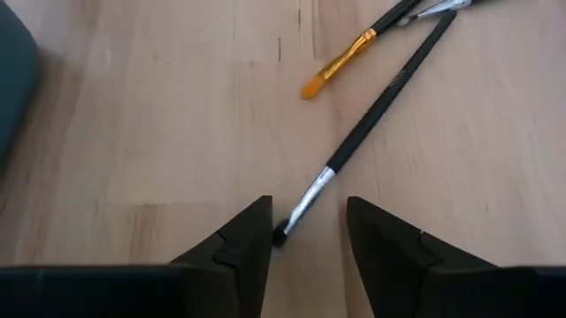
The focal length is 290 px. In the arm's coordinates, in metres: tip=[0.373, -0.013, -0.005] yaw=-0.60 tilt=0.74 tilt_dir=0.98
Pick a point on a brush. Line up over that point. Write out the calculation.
Brush: pixel (358, 133)
Where the gripper would land: (311, 211)
Offset right in the image: about 0.020 m
Offset up in the image: about 0.032 m
Image right, in the arm's axes = (cos(yaw), sin(yaw)) = (cos(-0.60), sin(-0.60)) = (0.825, -0.565)
Image up, in the arm's axes = (-sin(yaw), cos(yaw)) = (0.565, 0.825)
Move = offset right * image right + offset up * image up = 0.020 * (0.825, -0.565) + 0.032 * (0.565, 0.825) = (0.035, 0.015) m
Target = tip + move = (0.373, -0.013) + (0.035, 0.015) = (0.408, 0.002) m
Distance to move = sqrt(0.035^2 + 0.015^2) = 0.038 m
Already lined up (within 0.02 m)? 0.038 >= 0.02, so no
